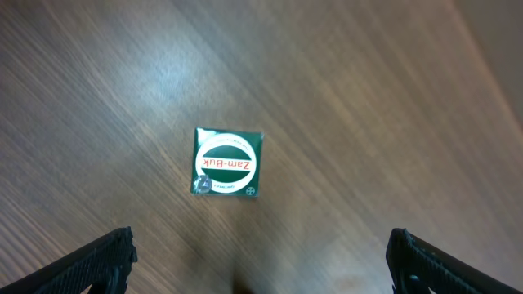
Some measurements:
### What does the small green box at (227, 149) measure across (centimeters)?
Somewhere near 6.2 centimeters.

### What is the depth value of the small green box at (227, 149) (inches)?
9.9 inches or so.

